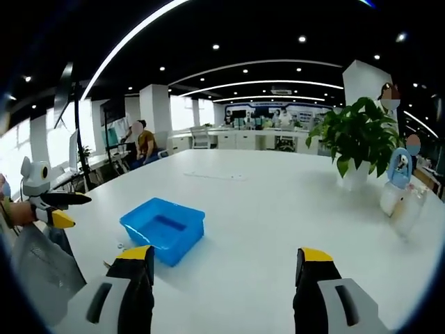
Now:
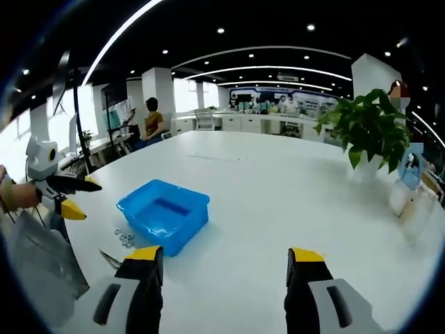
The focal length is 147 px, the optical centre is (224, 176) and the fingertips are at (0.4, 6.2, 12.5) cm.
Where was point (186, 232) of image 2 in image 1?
[184, 245]
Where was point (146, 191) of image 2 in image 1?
[146, 209]
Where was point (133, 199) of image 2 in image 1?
[135, 216]
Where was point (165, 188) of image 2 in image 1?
[163, 205]
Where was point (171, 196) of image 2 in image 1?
[169, 213]
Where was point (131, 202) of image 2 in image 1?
[133, 219]
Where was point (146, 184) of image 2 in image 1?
[146, 202]
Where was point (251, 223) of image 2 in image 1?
[244, 235]
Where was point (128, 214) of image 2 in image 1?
[131, 230]
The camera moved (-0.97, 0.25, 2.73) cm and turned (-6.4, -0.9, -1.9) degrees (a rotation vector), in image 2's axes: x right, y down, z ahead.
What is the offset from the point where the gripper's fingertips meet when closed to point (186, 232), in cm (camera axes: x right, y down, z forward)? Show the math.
Same point in image 1: (184, 245)
Lens distortion: small
With the camera's turn undone = (184, 245) rotated by (6.4, 0.9, 1.9) degrees = (186, 224)
Shift in y = 224 - 232 = -8 px, too small to triangulate
Depth ~ 21.5 cm
Right of the camera ~ -6.0 cm
Down from the camera ~ 8.8 cm
Offset = (right, down, depth) - fingertips = (-6.0, 8.8, 21.5) - (0.4, 6.2, 12.5) = (-6.4, 2.6, 9.0) cm
If I closed now, would that point be between the fingertips? no
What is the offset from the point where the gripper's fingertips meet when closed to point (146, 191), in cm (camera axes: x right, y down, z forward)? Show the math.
Same point in image 1: (146, 209)
Lens distortion: too large to triangulate
Depth ~ 30.6 cm
Right of the camera ~ -18.2 cm
Down from the camera ~ 3.4 cm
Offset = (right, down, depth) - fingertips = (-18.2, 3.4, 30.6) - (0.4, 6.2, 12.5) = (-18.6, -2.8, 18.1) cm
If I closed now, would that point be between the fingertips? no
